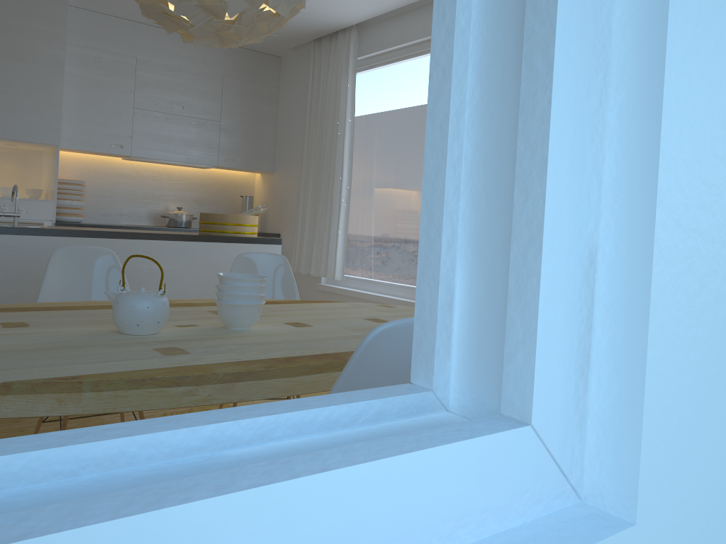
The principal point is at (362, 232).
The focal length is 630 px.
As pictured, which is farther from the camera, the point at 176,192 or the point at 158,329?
the point at 176,192

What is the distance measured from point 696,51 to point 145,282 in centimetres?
360

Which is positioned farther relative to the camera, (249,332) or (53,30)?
(53,30)

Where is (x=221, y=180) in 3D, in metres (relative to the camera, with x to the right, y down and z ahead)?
(-1.43, -0.52, 6.33)

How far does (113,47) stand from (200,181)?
1481mm

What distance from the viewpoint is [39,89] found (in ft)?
15.7

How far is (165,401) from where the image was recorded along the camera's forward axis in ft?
4.13

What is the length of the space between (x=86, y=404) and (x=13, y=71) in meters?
4.31

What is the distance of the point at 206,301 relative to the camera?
8.01 ft

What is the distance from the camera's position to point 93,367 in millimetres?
1295

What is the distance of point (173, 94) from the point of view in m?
5.60

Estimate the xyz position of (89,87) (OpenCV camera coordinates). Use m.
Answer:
(-2.25, -1.20, 5.17)

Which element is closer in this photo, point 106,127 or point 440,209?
point 440,209

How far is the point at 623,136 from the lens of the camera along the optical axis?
0.63 feet

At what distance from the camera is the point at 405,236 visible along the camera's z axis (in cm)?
479

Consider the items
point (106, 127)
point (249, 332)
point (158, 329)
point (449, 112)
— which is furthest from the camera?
point (106, 127)

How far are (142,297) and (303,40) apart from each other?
4.39 m

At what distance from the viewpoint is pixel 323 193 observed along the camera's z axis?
5.35 m

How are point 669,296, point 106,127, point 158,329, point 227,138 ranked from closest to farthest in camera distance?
point 669,296 → point 158,329 → point 106,127 → point 227,138

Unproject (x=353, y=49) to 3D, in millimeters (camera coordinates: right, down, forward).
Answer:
(-79, -1512, 5194)

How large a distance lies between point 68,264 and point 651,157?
109 inches

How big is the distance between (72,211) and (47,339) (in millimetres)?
4065

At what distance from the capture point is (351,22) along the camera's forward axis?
5.05m
